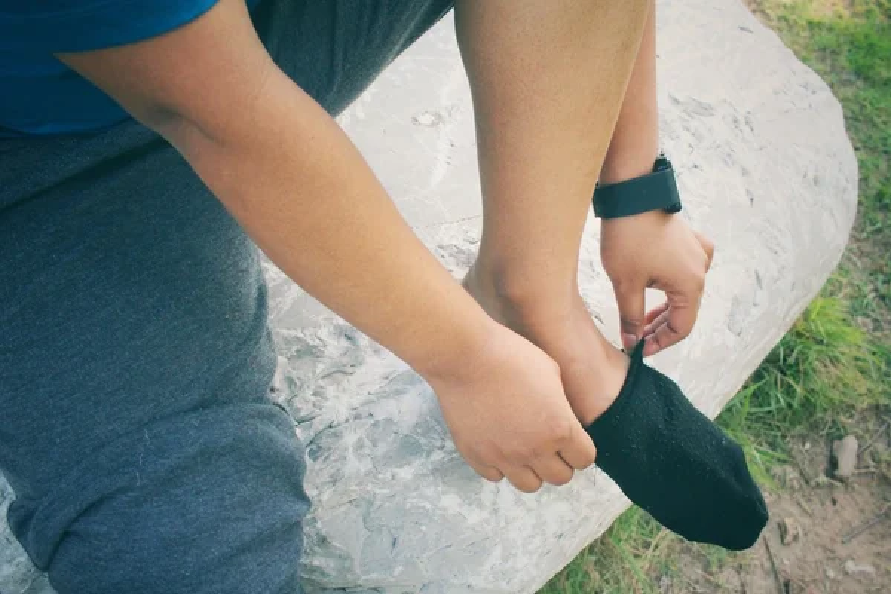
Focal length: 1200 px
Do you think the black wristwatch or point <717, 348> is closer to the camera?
The black wristwatch.
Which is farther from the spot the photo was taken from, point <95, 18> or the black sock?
The black sock.
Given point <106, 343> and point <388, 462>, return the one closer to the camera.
Point <106, 343>.
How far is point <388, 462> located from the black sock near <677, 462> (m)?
0.201 m.
